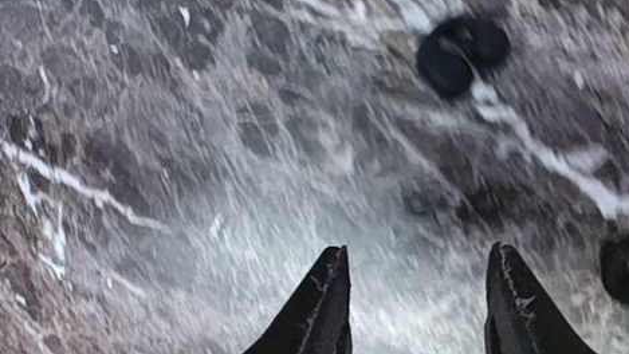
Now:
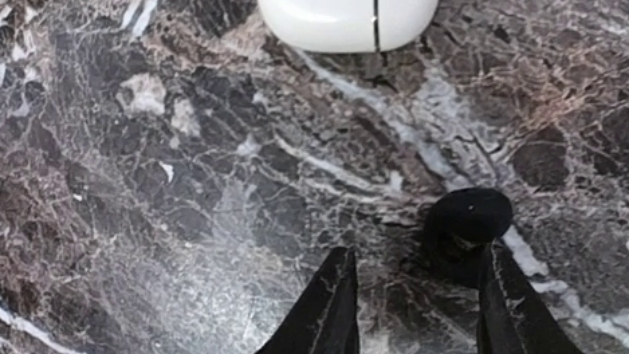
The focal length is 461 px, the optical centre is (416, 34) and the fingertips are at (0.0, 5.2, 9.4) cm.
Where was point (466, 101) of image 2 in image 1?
out of view
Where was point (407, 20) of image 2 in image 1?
out of view
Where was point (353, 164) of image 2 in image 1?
out of view
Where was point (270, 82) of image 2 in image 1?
out of view
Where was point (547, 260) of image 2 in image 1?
[496, 88]
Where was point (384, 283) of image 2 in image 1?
[350, 103]
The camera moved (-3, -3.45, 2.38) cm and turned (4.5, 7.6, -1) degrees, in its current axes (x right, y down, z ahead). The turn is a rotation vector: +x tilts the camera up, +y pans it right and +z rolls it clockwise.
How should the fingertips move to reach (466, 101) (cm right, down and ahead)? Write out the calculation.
Same point in image 1: out of view, so can't triangulate
Depth ≈ 11.8 cm
Right of the camera = (x − centre x) × depth / focal length = (466 − 416) × 11.8 / 461 = 1.3 cm
Down from the camera = (y − centre y) × depth / focal length = (101 − 34) × 11.8 / 461 = 1.7 cm
Offset = (right, down, depth) − fingertips = (1.3, 1.7, 11.8) − (0.0, 5.2, 9.4) = (1.3, -3.5, 2.4) cm
Would closing now pinch that exact spot? no
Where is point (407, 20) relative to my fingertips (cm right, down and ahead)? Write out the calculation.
Same point in image 1: out of view, so can't triangulate
Depth ≈ 10.2 cm
Right of the camera = (x − centre x) × depth / focal length = (407 − 416) × 10.2 / 461 = -0.2 cm
Down from the camera = (y − centre y) × depth / focal length = (20 − 34) × 10.2 / 461 = -0.3 cm
Offset = (right, down, depth) − fingertips = (-0.2, -0.3, 10.2) − (0.0, 5.2, 9.4) = (-0.2, -5.5, 0.8) cm
Would closing now pinch that exact spot? no
